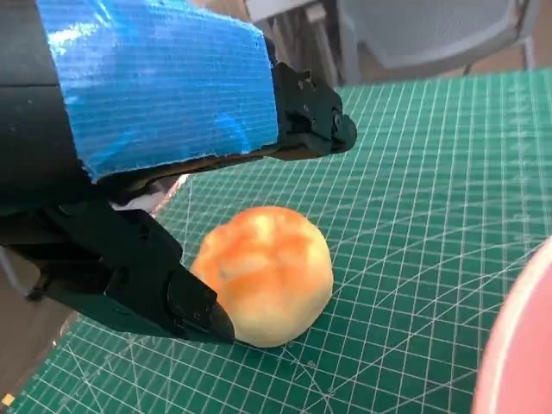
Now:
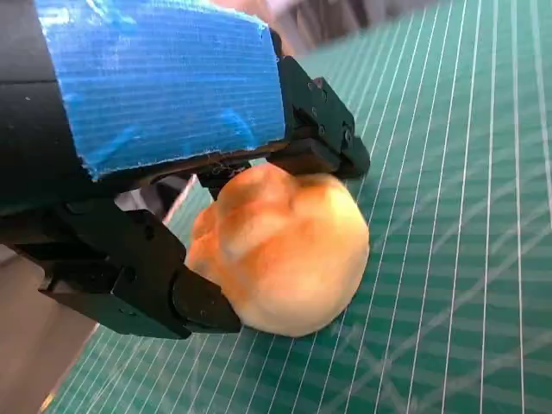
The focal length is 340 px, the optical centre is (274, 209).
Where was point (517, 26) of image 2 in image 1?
[456, 137]
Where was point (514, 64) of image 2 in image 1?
[449, 170]
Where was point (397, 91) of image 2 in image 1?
[362, 165]
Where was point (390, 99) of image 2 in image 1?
[356, 170]
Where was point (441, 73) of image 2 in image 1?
[397, 159]
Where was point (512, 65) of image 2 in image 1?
[448, 170]
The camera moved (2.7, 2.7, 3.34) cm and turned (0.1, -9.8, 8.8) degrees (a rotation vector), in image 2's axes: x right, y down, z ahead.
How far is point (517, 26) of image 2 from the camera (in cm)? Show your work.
Same point in image 1: (456, 137)
Lens distortion: small
Without the rotation = (456, 137) rotated by (-0.1, 9.8, -8.8) degrees = (523, 95)
Shift in y = 95 − 26 = 69 px
Pixels from centre = 95 − 209 = -114 px
Depth = (focal length × move down − pixels from centre × move ahead) / shift = (340 × 2.7 − (-114) × 3.34) / 69 = (918 − (-380.76)) / 69 = 1298.76 / 69 = 18.8 cm
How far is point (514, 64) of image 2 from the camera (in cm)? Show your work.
Same point in image 1: (449, 170)
Lens distortion: small
Without the rotation = (449, 170) rotated by (-0.1, 9.8, -8.8) degrees = (521, 132)
Shift in y = 132 − 64 = 68 px
Pixels from centre = 132 − 209 = -77 px
Depth = (focal length × move down − pixels from centre × move ahead) / shift = (340 × 2.7 − (-77) × 3.34) / 68 = (918 − (-257.18)) / 68 = 1175.18 / 68 = 17.3 cm
